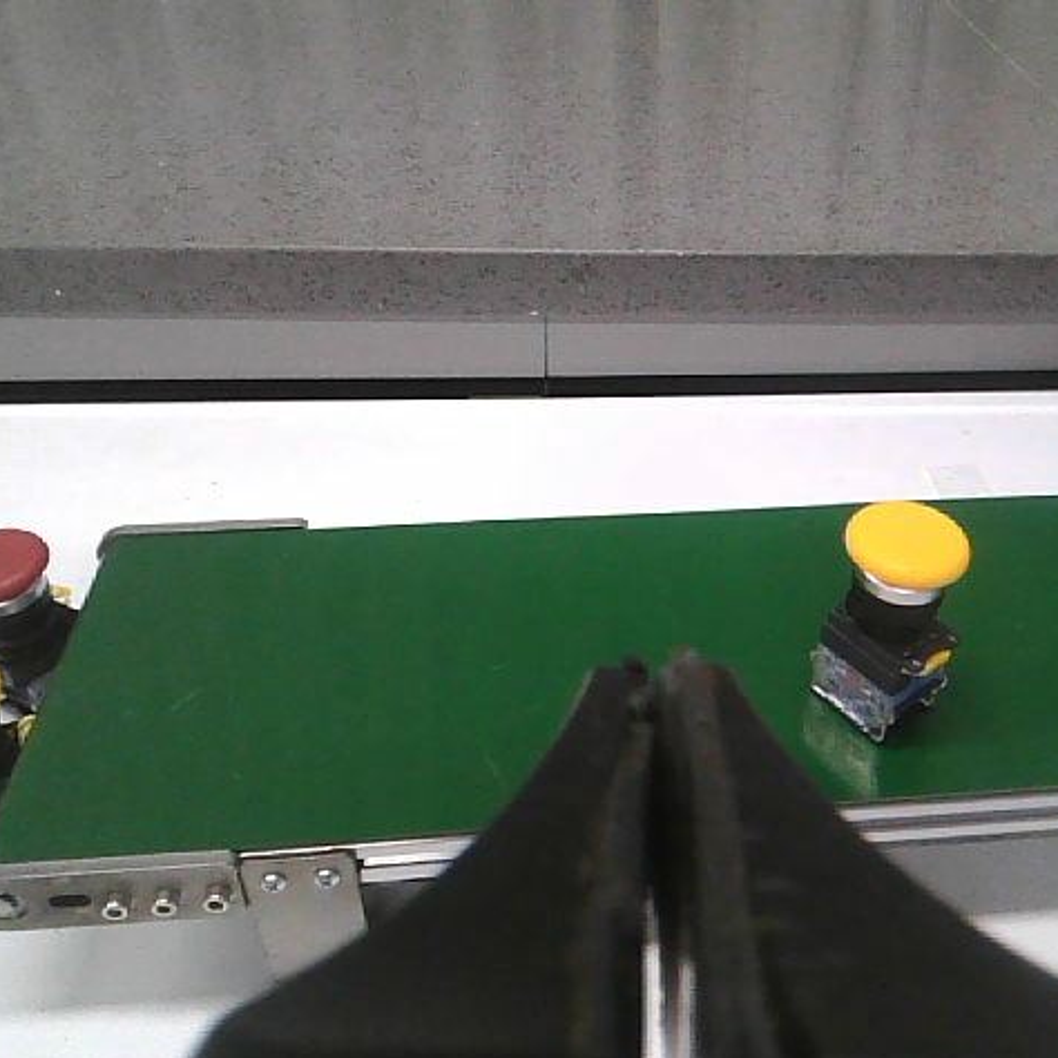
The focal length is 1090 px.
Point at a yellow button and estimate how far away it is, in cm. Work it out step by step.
Pixel: (905, 545)
Edge pixels: (847, 545), (969, 545)
Apparent size = 969 − 847 = 122 px
Actual size ≈ 3.7 cm
Depth = focal length × actual size ÷ apparent size = 1090 × 3.7 ÷ 122 = 33.1 cm
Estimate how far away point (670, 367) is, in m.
0.648
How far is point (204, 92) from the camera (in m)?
0.735
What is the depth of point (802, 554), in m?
0.439
